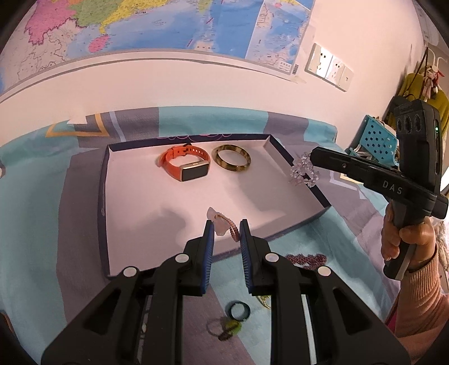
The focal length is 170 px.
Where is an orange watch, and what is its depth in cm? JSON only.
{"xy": [189, 171], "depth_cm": 22.4}
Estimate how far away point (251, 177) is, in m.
0.271
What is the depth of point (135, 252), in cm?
14.9
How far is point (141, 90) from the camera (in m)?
0.252
